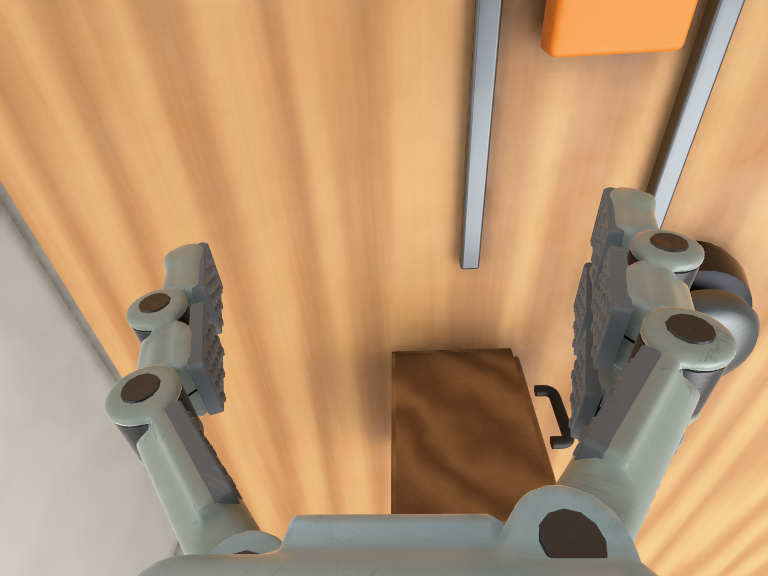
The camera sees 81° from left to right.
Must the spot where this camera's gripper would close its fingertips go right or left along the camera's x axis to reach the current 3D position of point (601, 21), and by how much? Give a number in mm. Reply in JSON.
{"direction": "right", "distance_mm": 84}

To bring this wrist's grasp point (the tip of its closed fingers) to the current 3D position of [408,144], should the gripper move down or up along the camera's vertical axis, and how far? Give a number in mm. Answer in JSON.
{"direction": "up", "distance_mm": 68}

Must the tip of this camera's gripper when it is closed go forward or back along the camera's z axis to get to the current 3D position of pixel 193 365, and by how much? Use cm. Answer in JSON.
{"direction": "back", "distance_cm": 4.5}

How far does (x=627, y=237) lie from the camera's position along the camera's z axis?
110 millimetres

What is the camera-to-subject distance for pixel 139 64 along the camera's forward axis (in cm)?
22.2

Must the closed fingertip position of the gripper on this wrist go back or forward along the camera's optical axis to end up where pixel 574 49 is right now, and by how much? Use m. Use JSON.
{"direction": "forward", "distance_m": 0.044}

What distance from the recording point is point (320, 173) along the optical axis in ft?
0.838

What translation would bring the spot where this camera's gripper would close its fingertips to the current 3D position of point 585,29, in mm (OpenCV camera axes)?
(79, -97, 40)

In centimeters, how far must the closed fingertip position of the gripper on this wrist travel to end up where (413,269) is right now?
15.1

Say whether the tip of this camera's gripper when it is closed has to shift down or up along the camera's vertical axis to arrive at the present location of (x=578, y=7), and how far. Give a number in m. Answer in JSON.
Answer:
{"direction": "up", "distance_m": 0.103}

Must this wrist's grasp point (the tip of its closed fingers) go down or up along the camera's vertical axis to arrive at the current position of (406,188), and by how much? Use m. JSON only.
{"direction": "up", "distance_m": 0.048}

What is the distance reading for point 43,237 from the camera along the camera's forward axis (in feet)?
0.933

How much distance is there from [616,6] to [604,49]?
0.015 metres

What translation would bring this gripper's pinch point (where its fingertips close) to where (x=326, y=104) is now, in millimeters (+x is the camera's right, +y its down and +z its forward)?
(-34, -85, 87)

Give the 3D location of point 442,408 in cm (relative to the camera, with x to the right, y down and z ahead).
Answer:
(3.9, 8.0, 29.8)

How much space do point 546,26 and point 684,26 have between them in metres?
0.054

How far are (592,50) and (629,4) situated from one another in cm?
1.9

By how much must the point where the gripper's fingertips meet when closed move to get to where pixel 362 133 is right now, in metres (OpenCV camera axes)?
(-0.016, -0.073, 0.096)

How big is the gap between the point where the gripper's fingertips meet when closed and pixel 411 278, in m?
0.155

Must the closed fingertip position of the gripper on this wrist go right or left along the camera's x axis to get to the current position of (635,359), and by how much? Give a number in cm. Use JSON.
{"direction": "right", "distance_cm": 3.9}
